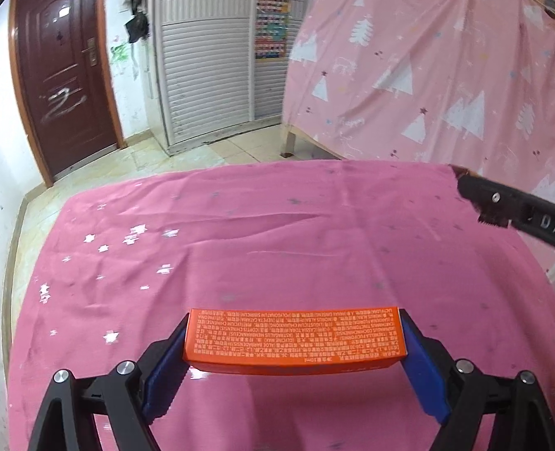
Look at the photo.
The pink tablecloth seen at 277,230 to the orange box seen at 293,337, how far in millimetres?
129
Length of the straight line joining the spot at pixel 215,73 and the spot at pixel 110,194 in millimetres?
1769
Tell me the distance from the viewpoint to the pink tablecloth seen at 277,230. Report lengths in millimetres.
213
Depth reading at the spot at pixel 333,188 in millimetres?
259
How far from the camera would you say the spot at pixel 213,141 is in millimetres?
1962
